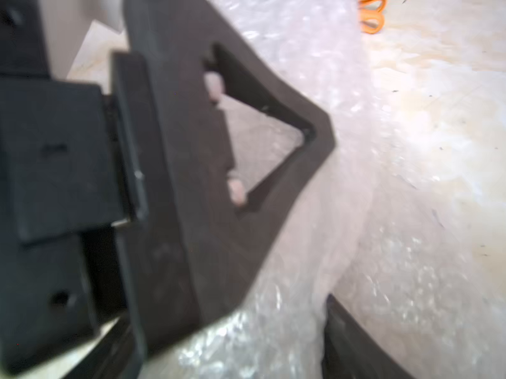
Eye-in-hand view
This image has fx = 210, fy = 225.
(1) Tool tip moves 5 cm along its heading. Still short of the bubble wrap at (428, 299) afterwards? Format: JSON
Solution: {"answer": false}
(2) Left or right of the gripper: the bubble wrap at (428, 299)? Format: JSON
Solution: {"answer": "right"}
